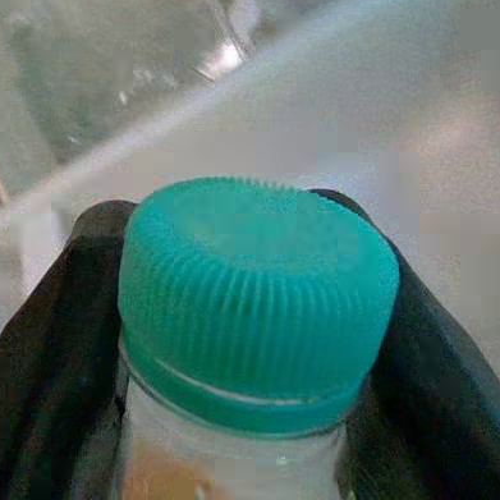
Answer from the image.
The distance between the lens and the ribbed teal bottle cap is 5.4 cm.
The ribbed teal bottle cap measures 3.1 cm across.
